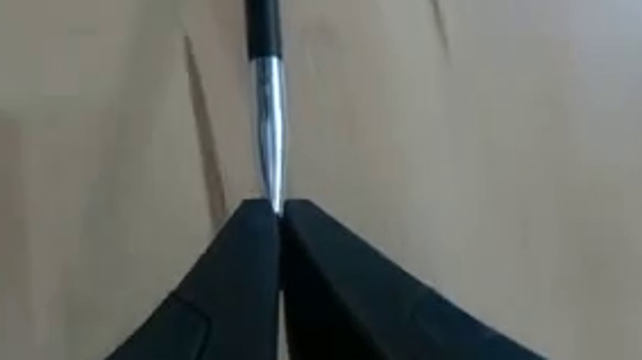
Query: From the camera, how far is the spot at (x=273, y=12)?
Result: about 15.3 centimeters
Query: From the camera, how far is the spot at (x=268, y=123)?
Result: about 14.7 centimeters
Query: From the camera, how far is the spot at (x=311, y=89)?
Result: about 15.3 centimeters
Query: From the camera, how far is the spot at (x=307, y=170)?
Result: about 14.7 centimeters
Query: From the camera, how far is the spot at (x=425, y=268)?
Result: about 14.9 centimeters
Query: From the camera, how far is the spot at (x=318, y=281)?
Result: about 8.3 centimeters
